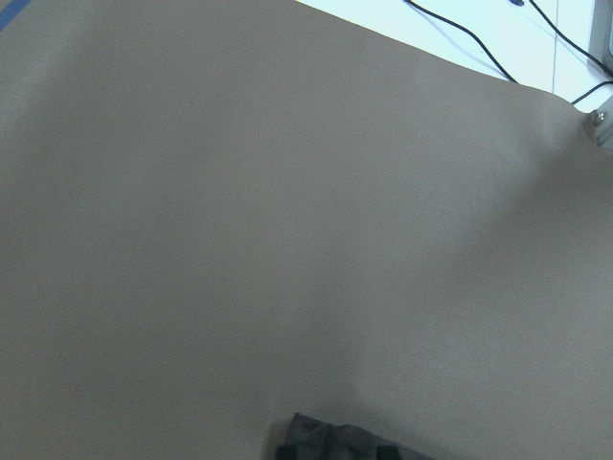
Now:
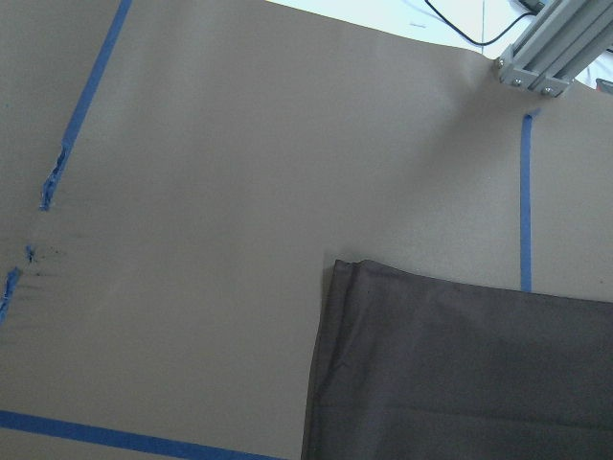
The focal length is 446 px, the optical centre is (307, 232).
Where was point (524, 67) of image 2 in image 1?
out of view
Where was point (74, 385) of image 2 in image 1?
out of view
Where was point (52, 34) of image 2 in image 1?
out of view
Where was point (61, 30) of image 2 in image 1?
out of view
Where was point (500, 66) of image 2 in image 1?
[599, 122]
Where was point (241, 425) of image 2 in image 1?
out of view
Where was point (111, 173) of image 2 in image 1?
out of view
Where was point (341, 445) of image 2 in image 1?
out of view
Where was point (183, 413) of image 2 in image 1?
out of view
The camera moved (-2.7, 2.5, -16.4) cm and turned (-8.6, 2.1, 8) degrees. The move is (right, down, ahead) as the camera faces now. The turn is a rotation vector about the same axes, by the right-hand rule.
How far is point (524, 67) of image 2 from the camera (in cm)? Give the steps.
Same point in image 1: out of view, so can't triangulate
Depth by eye: about 43.1 cm
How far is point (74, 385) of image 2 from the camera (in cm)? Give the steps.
Same point in image 1: out of view, so can't triangulate
Depth by eye: about 30.4 cm
